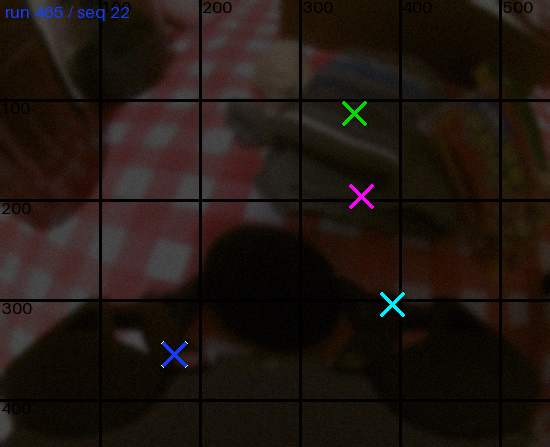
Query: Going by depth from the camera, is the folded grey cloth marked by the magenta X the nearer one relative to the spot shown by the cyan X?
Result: No.
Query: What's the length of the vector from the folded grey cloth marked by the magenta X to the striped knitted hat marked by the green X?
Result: 5.5 centimeters.
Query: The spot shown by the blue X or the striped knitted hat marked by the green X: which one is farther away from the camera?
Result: The striped knitted hat marked by the green X.
